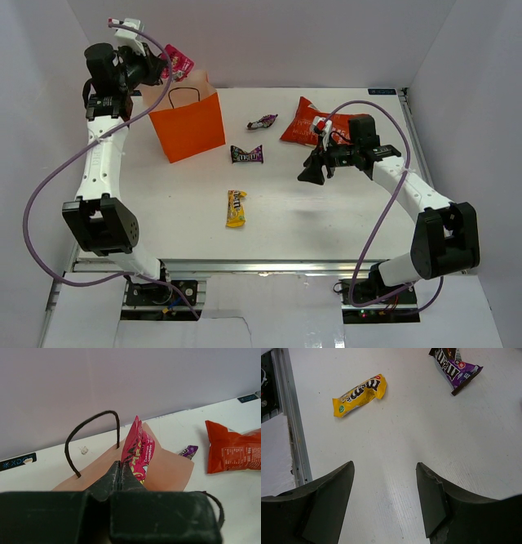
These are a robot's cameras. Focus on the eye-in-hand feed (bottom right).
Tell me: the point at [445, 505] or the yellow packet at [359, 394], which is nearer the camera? point at [445, 505]
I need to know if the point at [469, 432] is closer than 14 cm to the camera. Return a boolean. False
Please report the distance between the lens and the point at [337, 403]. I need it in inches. 13.9
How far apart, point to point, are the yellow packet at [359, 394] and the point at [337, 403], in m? 0.066
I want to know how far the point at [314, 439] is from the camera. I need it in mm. 369
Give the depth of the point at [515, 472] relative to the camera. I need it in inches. 9.8
